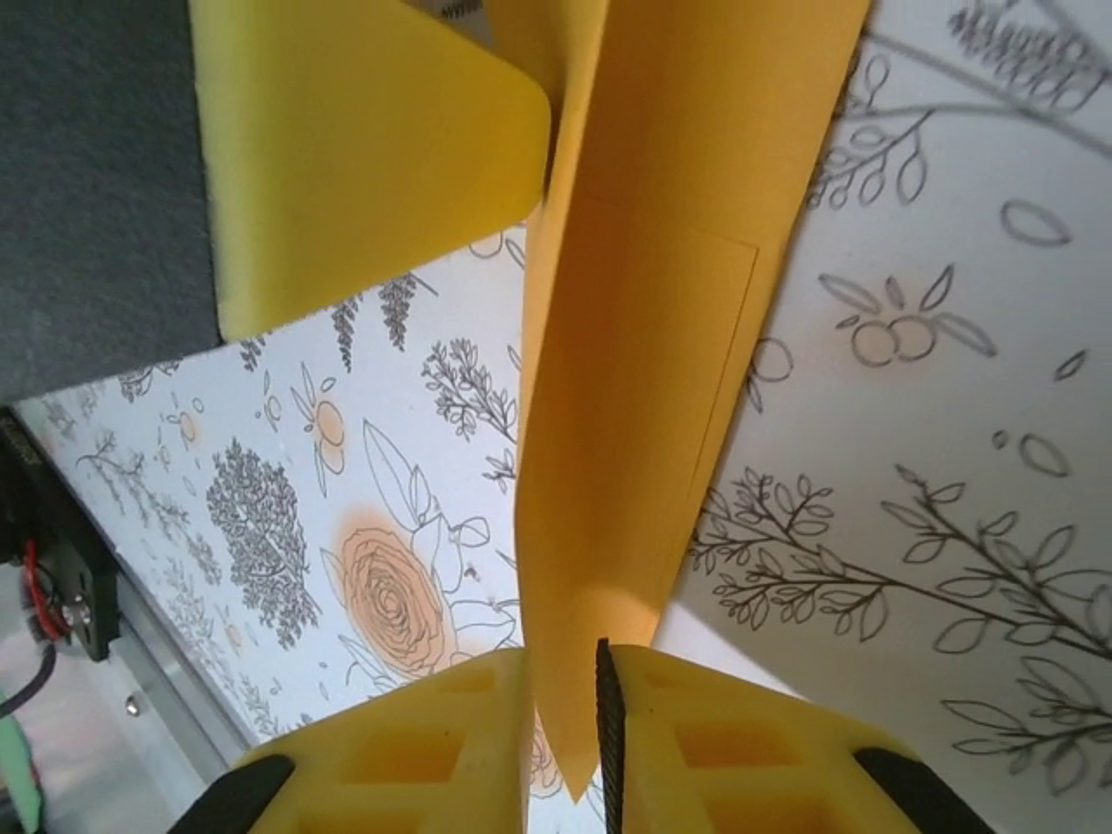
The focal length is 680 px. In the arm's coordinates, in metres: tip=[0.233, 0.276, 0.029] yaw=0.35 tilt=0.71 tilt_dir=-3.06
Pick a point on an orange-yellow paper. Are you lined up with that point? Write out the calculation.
Orange-yellow paper: at (692, 105)
Where the gripper would land if lowered straight down: (636, 622)
Gap right in the picture ≈ 0.009 m
Gap up in the picture ≈ 0.072 m
Picture right, in the arm's axes = (cos(yaw), sin(yaw)) = (cos(0.35), sin(0.35)) = (0.939, 0.343)
Picture up, in the arm's axes = (-sin(yaw), cos(yaw)) = (-0.343, 0.939)
Move = gap right × picture right + gap up × picture up = 0.009 × (0.939, 0.343) + 0.072 × (-0.343, 0.939) = (-0.016, 0.071) m
New position = tip + move = (0.233, 0.276) + (-0.016, 0.071) = (0.217, 0.347) m
Distance to move = √((-0.016)² + 0.071²) = 0.073 m
Lined up (within 0.02 m)? 0.073 ≥ 0.02, so no
